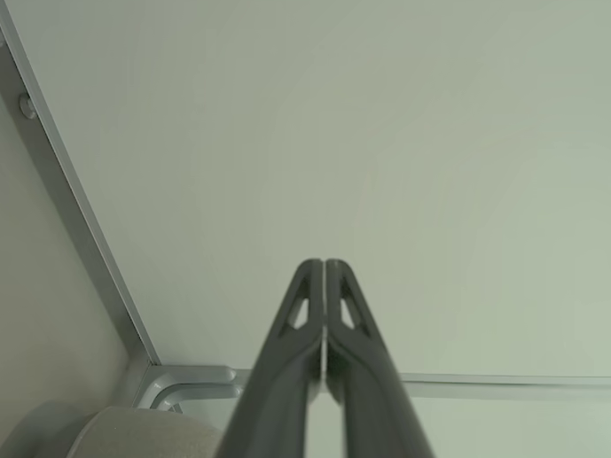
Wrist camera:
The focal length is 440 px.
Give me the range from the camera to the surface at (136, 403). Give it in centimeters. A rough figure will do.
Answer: 87 cm
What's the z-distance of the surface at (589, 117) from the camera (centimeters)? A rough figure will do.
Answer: 53 cm
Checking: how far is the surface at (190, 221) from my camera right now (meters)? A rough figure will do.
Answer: 0.69 m
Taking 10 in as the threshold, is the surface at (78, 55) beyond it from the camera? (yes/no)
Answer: yes
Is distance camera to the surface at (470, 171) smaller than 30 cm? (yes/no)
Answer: no
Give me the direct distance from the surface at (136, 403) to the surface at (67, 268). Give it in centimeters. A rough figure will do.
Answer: 32 cm
